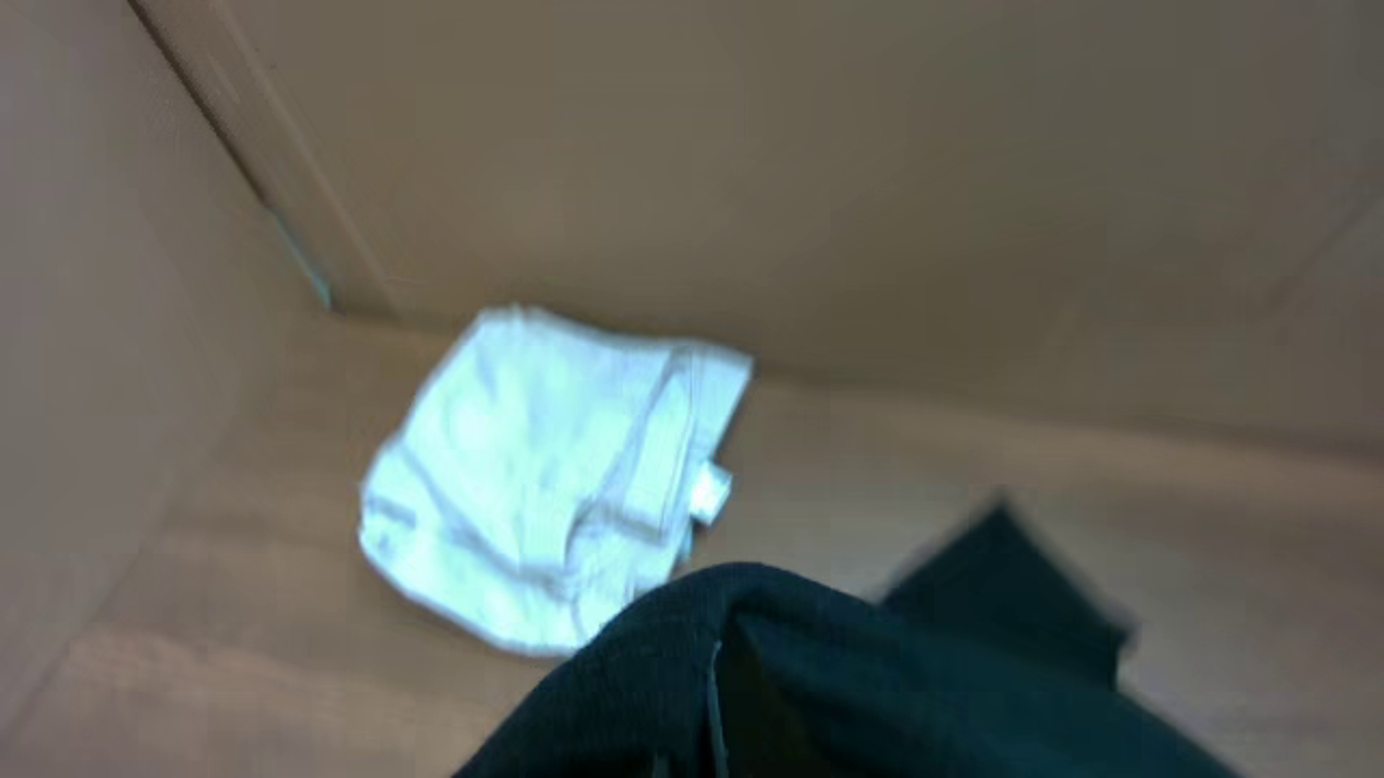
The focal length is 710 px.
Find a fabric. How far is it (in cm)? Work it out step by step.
Pixel: (546, 476)
Opposite edges: (381, 451), (712, 518)
Span in the image = √((712 - 381)² + (518 - 451)²) = 338 px
Actual span ≈ 28.4 cm
Depth = focal length × actual span / span in the image = 710 × 28.4 / 338 = 59.7 cm
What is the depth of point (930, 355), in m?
0.667
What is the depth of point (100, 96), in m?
0.534
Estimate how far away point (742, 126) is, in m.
0.496
